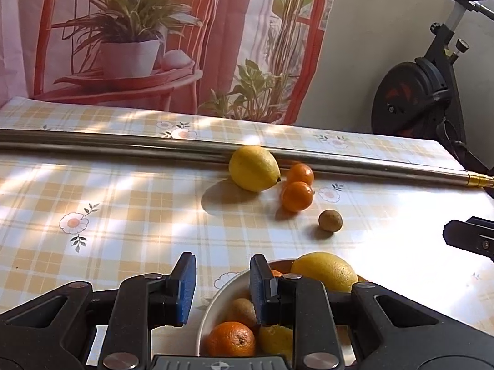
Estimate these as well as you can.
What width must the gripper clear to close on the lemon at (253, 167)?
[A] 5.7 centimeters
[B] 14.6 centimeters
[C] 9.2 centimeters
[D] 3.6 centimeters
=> A
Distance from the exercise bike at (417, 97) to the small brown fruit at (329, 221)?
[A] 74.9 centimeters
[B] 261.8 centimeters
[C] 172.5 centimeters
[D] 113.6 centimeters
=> D
